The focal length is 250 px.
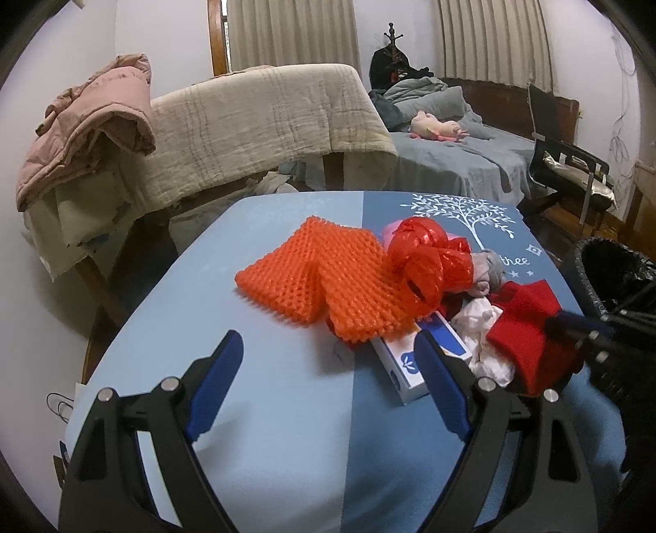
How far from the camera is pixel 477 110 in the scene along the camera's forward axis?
2.113 m

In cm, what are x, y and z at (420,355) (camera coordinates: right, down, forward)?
(3.9, 3.7, 9.8)

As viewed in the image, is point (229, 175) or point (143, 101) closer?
point (143, 101)

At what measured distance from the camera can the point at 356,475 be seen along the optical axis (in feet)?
0.399

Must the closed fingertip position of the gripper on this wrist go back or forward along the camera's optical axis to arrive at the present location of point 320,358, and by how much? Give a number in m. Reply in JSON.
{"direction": "forward", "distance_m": 0.070}

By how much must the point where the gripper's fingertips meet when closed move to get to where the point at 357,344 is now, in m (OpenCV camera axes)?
(0.024, 0.029, 0.078)

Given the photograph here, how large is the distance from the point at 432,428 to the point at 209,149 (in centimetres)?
64.9

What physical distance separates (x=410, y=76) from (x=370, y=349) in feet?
6.696

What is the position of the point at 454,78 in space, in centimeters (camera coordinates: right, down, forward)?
(153.5, -233.4, 212.6)

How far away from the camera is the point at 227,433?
148mm

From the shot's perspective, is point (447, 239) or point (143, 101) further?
point (143, 101)

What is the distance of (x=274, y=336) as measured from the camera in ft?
0.731

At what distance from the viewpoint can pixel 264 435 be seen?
148 millimetres

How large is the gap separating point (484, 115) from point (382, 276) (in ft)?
10.100

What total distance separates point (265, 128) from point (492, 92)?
280.8 centimetres

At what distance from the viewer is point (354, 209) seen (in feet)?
1.341

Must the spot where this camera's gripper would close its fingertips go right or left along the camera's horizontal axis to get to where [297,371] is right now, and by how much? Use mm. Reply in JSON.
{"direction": "left", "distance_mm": 26}

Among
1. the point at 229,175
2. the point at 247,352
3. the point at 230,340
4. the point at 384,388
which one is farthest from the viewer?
the point at 229,175

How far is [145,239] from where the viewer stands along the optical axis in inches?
60.51

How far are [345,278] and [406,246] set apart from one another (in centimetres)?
5.3

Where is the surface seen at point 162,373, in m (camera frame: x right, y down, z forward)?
(-0.162, 0.101, 0.190)

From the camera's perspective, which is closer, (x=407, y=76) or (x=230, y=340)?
(x=230, y=340)

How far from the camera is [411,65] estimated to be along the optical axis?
235.7 centimetres

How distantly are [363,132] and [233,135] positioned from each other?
0.339 metres

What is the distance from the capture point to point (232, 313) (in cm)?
25.1

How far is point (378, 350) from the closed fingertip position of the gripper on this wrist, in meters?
0.073

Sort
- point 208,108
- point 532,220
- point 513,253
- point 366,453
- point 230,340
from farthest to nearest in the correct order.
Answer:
point 532,220 > point 208,108 > point 513,253 > point 366,453 > point 230,340
